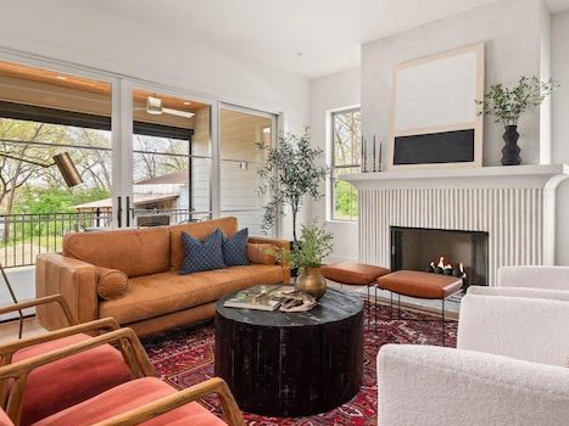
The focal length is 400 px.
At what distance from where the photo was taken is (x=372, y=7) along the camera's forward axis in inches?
155

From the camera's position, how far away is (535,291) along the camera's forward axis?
1889mm

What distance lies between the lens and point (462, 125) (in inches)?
157

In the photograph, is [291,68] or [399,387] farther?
[291,68]

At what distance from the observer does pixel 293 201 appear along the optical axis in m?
5.63

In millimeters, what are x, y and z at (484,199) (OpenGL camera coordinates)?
(1958, 140, -3883)

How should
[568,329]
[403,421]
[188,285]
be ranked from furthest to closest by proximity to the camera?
[188,285] → [568,329] → [403,421]

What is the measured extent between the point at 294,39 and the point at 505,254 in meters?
3.33

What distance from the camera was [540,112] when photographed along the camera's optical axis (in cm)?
365

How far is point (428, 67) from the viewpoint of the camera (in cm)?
425

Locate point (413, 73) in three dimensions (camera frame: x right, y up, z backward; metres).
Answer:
(1.43, 1.55, -4.36)

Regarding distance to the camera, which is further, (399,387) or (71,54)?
(71,54)

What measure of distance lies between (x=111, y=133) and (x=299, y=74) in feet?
9.93

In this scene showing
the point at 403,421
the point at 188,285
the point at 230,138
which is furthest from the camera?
the point at 230,138

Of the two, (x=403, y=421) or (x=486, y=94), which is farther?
(x=486, y=94)

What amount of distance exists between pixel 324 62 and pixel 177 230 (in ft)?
10.6

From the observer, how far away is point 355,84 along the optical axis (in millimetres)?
5752

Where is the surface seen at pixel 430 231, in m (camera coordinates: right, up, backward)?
(1.59, -0.20, -4.36)

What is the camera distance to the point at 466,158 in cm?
397

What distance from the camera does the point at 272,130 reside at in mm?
5995

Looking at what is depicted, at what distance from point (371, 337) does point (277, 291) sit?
3.26ft

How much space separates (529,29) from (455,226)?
199cm

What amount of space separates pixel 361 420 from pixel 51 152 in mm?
3587
